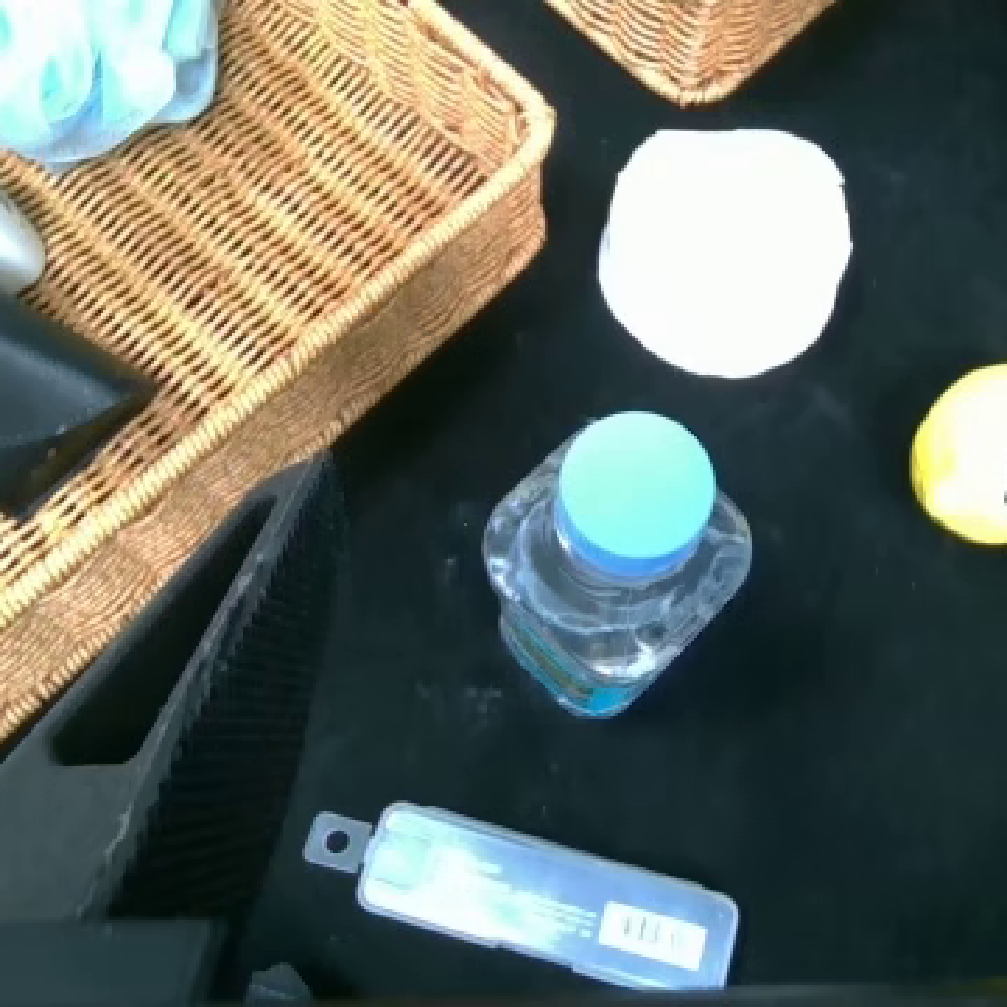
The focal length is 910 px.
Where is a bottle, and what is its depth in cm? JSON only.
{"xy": [616, 535], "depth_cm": 17.7}
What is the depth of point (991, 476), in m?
0.31
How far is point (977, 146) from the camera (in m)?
0.42
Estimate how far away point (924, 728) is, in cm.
33.2
